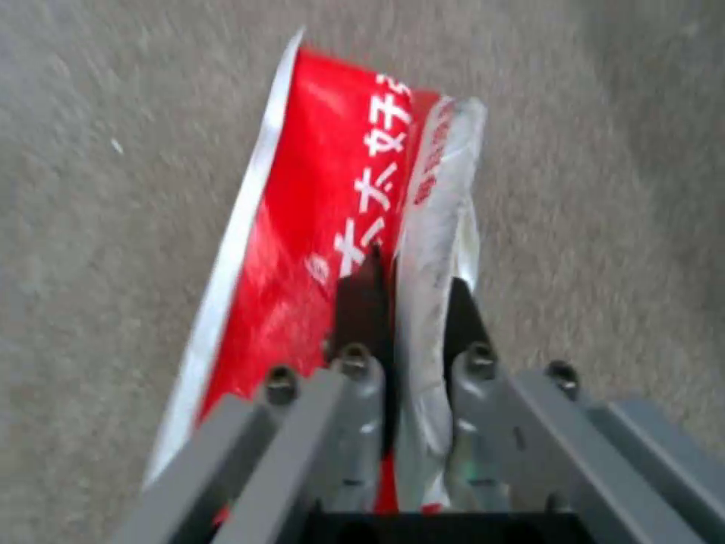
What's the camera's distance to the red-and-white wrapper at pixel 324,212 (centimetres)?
14.1 cm
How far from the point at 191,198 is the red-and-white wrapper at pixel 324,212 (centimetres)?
5.8 cm
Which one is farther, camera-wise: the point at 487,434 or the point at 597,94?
the point at 597,94
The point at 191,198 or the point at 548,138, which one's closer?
the point at 191,198
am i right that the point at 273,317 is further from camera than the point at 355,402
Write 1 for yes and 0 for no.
1
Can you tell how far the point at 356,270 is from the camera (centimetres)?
13.8 cm
